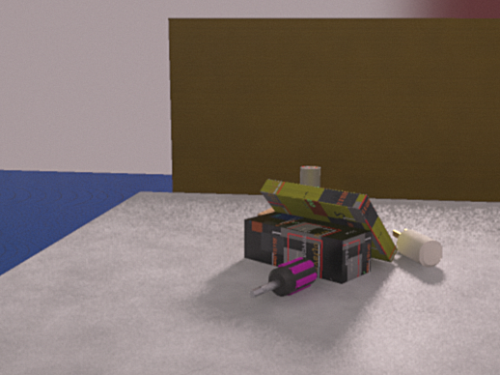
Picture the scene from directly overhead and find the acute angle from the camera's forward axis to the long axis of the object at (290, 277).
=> Approximately 40 deg
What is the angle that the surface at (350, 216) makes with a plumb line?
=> Approximately 43 deg
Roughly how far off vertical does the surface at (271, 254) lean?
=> Approximately 0 deg
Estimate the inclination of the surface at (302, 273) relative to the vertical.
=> Approximately 23 deg
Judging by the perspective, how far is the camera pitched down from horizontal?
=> Approximately 11 deg
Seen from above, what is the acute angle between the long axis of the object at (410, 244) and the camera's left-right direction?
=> Approximately 74 deg
